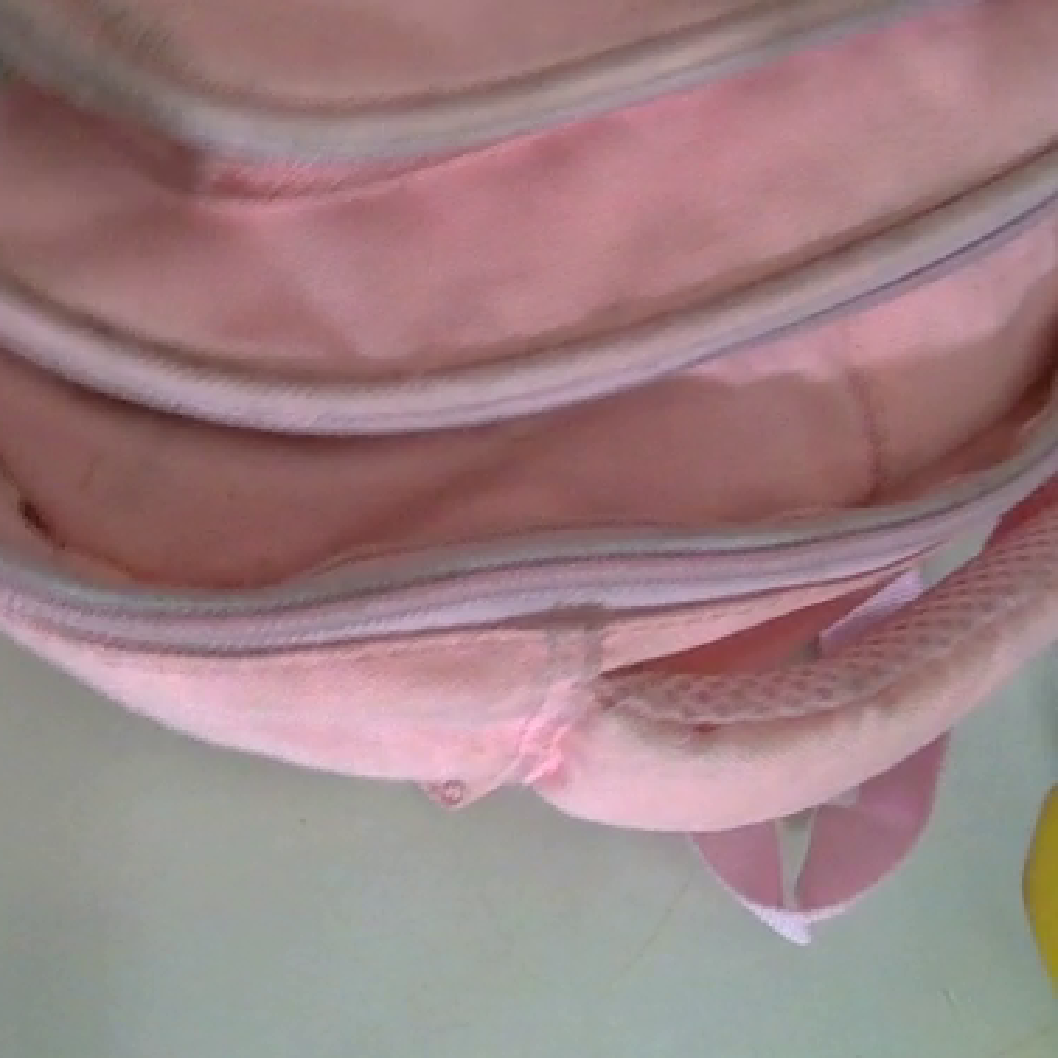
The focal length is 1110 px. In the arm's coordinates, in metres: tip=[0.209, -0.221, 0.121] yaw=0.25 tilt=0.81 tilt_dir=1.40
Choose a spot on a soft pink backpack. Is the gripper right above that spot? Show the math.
Soft pink backpack: pixel (486, 276)
Going straight down, the gripper lands at: (227, 798)
Error right in the picture ≈ 0.015 m
Error up in the picture ≈ 0.066 m
Picture right, in the arm's axes = (cos(yaw), sin(yaw)) = (cos(0.25), sin(0.25)) = (0.969, 0.247)
Picture up, in the arm's axes = (-sin(yaw), cos(yaw)) = (-0.247, 0.969)
Move = error right × picture right + error up × picture up = 0.015 × (0.969, 0.247) + 0.066 × (-0.247, 0.969) = (-0.002, 0.068) m
Target = tip + move = (0.209, -0.221) + (-0.002, 0.068) = (0.207, -0.153) m
Distance to move = √((-0.002)² + 0.068²) = 0.068 m
Lined up (within 0.02 m)? 0.068 ≥ 0.02, so no
